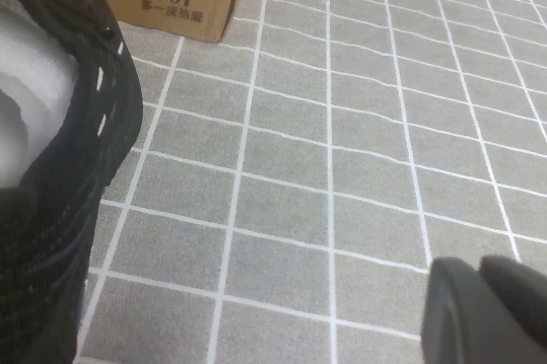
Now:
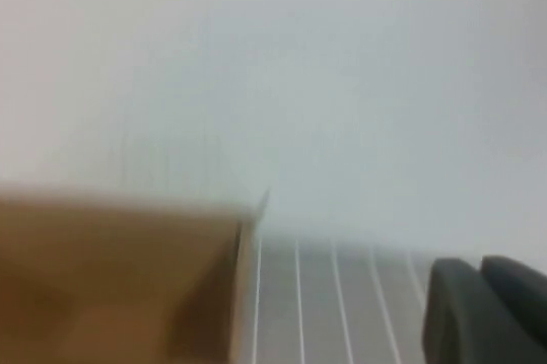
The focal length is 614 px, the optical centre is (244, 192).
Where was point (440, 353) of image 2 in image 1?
on the gripper
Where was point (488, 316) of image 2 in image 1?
on the gripper
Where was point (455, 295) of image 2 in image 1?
on the gripper
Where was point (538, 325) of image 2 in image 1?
on the gripper
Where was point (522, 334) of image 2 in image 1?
on the gripper
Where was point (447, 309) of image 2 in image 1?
on the gripper
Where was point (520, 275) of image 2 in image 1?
on the gripper
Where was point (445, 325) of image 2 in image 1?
on the gripper
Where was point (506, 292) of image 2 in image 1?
on the gripper
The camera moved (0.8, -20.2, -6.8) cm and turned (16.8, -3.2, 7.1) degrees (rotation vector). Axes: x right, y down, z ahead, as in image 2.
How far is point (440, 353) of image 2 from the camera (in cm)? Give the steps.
Same point in image 1: it moves with the camera, so can't triangulate
Depth ≈ 11.0 cm
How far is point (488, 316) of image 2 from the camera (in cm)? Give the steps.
Same point in image 1: it moves with the camera, so can't triangulate
Depth ≈ 9.2 cm
